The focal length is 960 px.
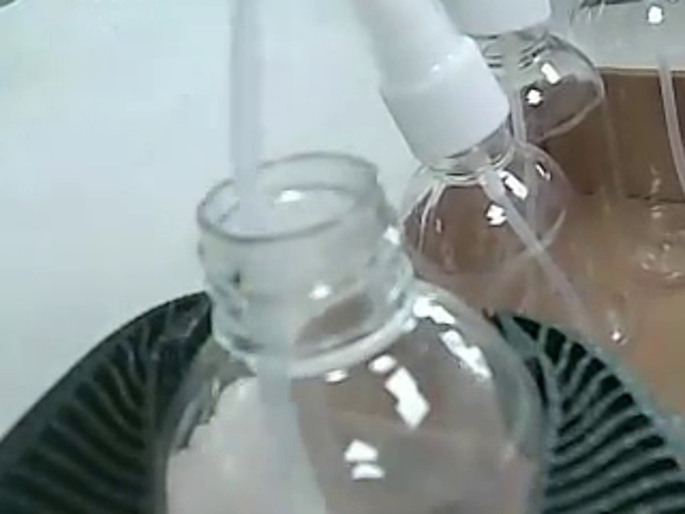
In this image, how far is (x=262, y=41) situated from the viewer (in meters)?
0.559

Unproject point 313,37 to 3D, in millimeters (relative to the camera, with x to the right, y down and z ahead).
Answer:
(-17, -125, 543)

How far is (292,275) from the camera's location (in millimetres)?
97

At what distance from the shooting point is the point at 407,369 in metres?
0.102

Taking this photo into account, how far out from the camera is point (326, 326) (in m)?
0.100

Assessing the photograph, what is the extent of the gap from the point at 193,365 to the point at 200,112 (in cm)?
41.1

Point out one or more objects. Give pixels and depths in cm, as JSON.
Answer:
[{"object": "open bottle", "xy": [349, 440], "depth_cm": 10.1}]

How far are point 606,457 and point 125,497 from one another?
4.7 cm

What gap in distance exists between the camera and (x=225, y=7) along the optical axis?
2.050ft

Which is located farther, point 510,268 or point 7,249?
point 7,249

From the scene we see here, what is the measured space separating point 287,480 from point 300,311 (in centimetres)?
1.8

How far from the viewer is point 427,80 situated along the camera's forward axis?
18.0 centimetres

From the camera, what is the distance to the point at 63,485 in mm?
94

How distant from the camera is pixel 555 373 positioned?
0.108m

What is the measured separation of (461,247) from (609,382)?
9.8cm

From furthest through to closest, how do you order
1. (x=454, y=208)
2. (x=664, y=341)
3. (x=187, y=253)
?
(x=187, y=253), (x=664, y=341), (x=454, y=208)

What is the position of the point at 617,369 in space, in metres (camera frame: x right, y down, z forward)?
(0.030, 0.012, 0.107)
